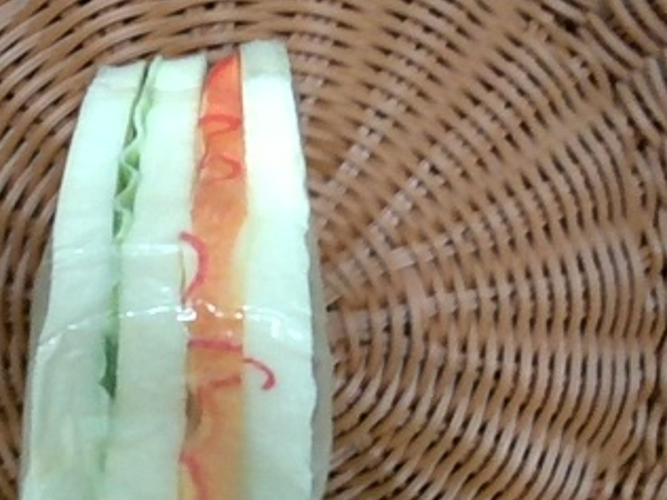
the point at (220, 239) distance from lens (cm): 15
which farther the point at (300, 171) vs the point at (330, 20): point at (330, 20)
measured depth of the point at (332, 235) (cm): 22
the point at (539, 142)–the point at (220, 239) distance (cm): 10
